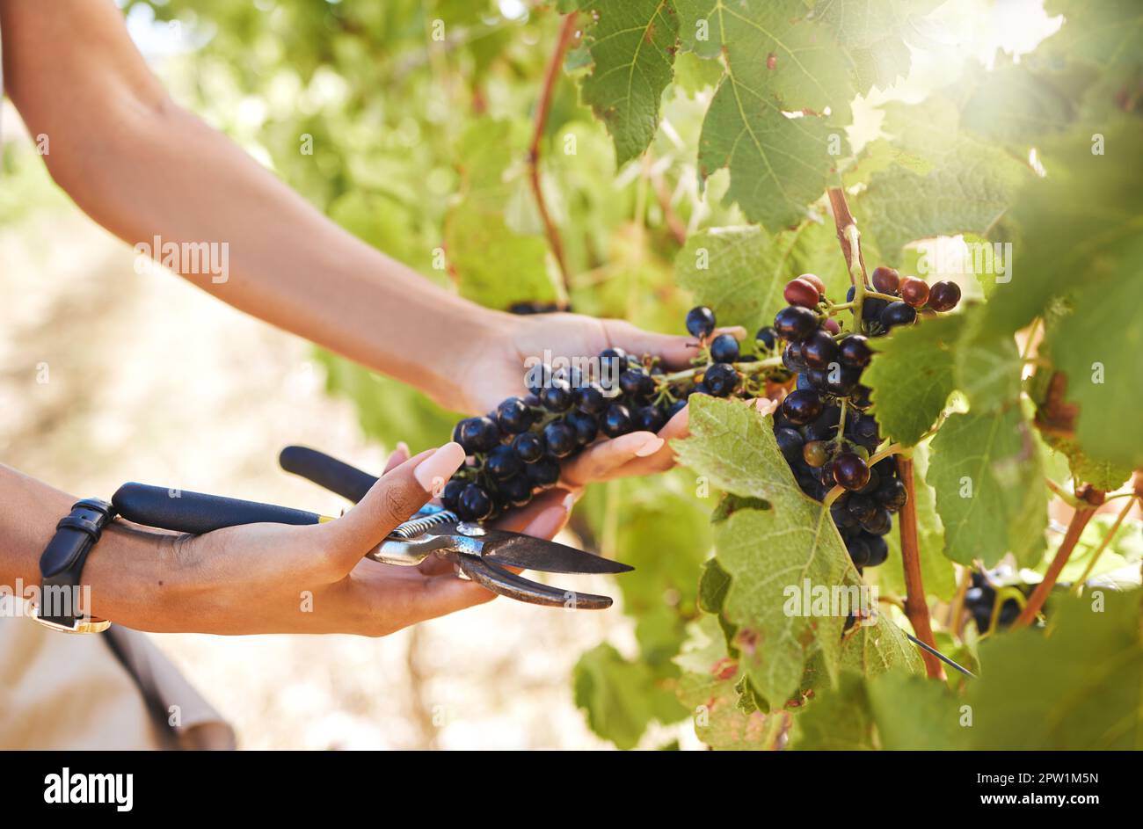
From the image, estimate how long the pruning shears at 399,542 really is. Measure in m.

0.212 m.

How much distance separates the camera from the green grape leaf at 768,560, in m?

0.432 m.

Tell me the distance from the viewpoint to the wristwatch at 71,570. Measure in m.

0.545 m.

